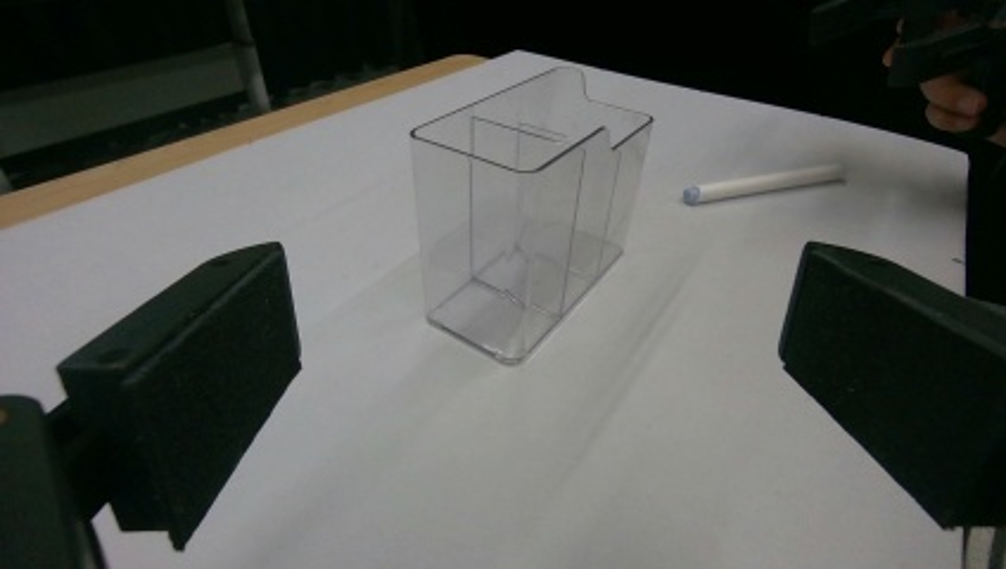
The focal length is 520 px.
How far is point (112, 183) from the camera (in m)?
0.42
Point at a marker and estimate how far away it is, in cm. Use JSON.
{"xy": [746, 186], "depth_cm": 38.7}
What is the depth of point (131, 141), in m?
1.70
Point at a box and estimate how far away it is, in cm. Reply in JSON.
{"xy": [504, 295], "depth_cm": 23.0}
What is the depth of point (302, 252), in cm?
32.7
